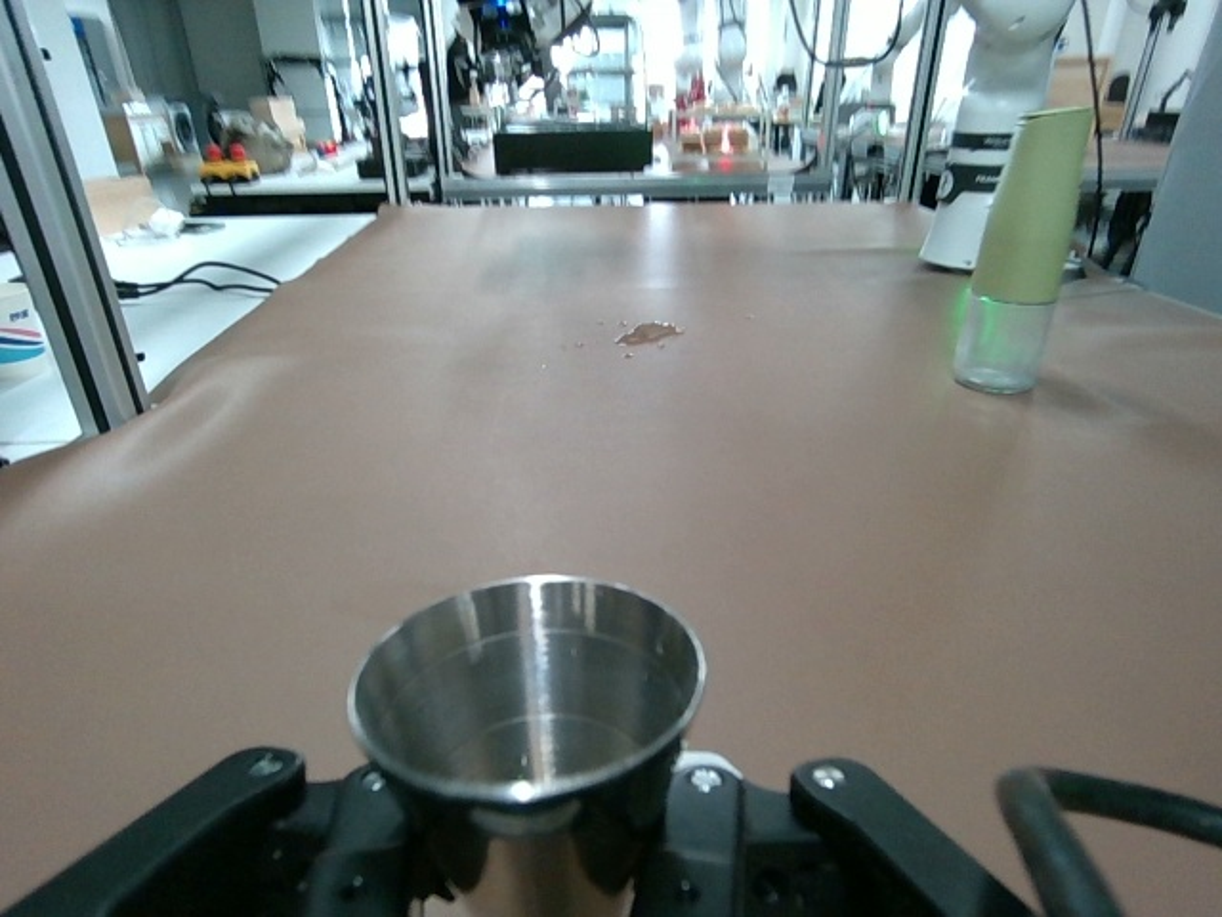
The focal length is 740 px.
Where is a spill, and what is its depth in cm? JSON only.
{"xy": [646, 333], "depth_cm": 84.5}
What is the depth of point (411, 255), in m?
1.223
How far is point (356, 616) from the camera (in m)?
0.399
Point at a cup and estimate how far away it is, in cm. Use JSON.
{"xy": [524, 711], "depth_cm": 17.2}
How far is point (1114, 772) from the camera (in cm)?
30.6
